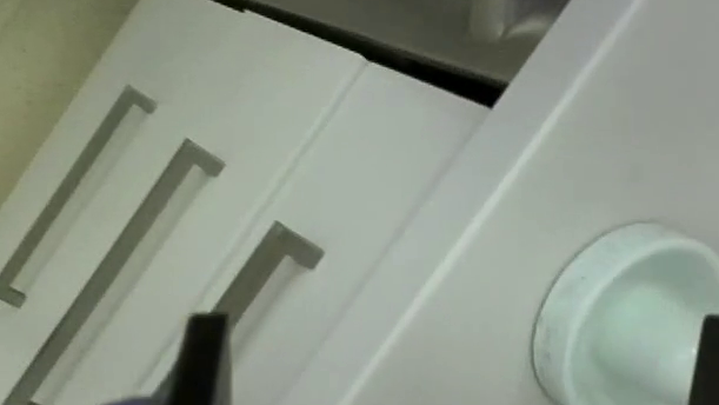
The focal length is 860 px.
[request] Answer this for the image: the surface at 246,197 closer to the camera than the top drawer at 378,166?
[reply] no
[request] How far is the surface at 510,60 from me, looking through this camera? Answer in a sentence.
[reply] It's roughly 44.6 centimetres from the lens.
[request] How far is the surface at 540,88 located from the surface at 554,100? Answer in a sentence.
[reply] It comes to 1.3 centimetres.
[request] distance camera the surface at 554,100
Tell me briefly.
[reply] 38.8 centimetres.
